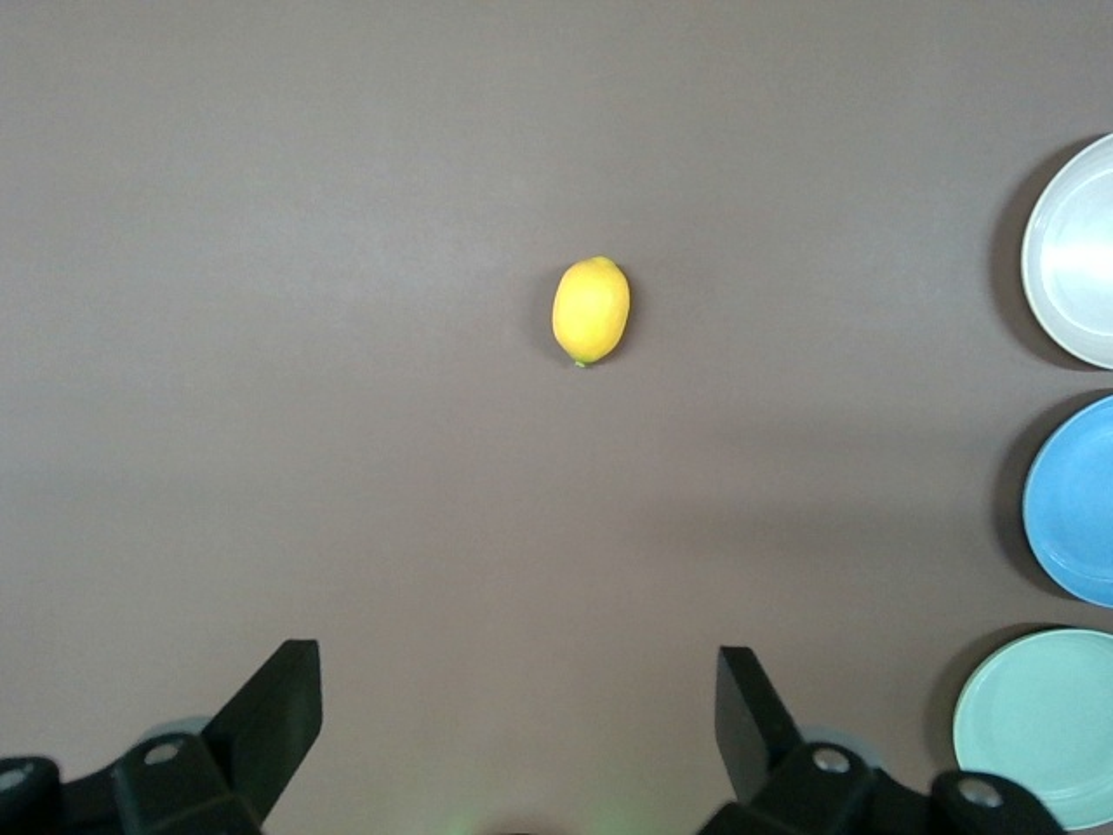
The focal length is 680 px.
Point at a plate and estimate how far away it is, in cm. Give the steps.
Position in the image: (1068, 235)
Edge pixels: (1066, 164), (1066, 350)
Span in pixels = 350 − 164 = 186 px
Real span ≈ 15.2 cm
Depth = focal length × real span ÷ span in pixels = 680 × 15.2 ÷ 186 = 55.6 cm
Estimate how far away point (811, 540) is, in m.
0.621
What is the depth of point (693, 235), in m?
0.587
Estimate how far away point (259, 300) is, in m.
0.614
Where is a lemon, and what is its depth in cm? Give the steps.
Position in the image: (593, 294)
Edge pixels: (591, 258), (591, 362)
Span in pixels = 362 − 258 = 104 px
Real span ≈ 8.5 cm
Depth = focal length × real span ÷ span in pixels = 680 × 8.5 ÷ 104 = 55.6 cm
